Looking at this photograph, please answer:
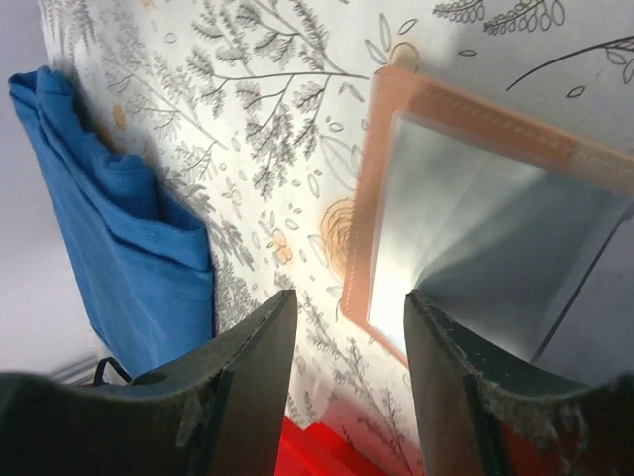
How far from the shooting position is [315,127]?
16.5 centimetres

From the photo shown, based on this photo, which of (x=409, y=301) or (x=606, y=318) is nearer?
(x=606, y=318)

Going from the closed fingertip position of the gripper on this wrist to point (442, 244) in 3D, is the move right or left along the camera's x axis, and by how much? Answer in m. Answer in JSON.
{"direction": "right", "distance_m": 0.028}

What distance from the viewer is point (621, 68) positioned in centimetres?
8.6

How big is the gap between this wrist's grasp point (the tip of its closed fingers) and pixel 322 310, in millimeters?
56

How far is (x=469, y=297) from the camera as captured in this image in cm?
12.9

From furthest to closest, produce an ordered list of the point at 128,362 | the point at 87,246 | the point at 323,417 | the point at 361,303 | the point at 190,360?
the point at 128,362
the point at 87,246
the point at 323,417
the point at 361,303
the point at 190,360

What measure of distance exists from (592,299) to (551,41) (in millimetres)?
60

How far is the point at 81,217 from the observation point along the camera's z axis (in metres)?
0.37

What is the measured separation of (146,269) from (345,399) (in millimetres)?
155

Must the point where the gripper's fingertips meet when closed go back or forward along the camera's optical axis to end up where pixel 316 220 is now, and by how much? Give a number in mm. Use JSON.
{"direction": "forward", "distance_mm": 35}

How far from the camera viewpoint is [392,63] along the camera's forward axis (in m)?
0.13

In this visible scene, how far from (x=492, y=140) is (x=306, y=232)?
99mm

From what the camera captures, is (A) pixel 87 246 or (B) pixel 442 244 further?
(A) pixel 87 246

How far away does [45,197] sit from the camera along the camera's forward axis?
1.738ft

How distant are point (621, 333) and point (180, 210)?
0.828ft

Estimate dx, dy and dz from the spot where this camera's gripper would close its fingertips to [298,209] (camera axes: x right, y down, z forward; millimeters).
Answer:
(-19, -32, 42)

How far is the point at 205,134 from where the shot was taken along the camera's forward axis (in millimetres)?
231

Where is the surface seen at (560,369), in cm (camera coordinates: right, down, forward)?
(6.2, 3.4, 10.4)

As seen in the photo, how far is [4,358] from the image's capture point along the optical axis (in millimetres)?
643

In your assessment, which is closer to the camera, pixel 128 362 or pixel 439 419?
pixel 439 419

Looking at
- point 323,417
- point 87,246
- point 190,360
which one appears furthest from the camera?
point 87,246

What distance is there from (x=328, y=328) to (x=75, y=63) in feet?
1.00

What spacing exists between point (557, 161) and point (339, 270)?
4.00 inches

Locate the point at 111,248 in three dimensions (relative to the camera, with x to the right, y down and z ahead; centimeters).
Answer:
(-13.9, 0.7, 30.2)

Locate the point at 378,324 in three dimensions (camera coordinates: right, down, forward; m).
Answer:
(0.025, 0.035, 0.171)

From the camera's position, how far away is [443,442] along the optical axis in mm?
83
